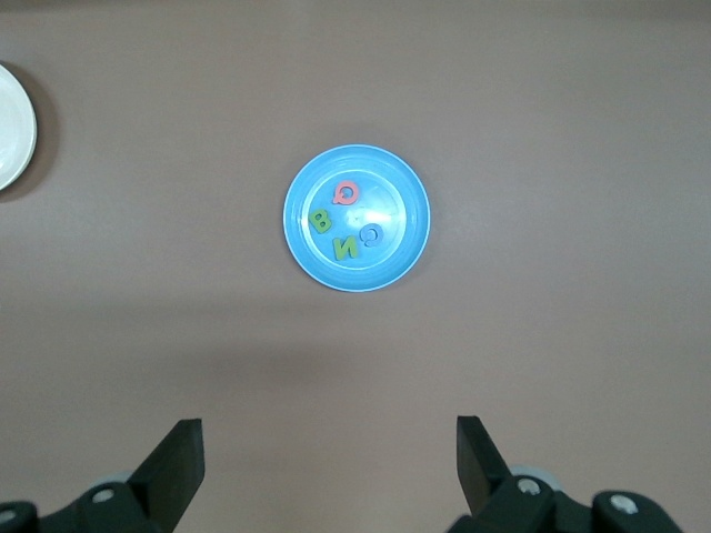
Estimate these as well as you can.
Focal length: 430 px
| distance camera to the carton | Not in the image |
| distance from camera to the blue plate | 586 millimeters |
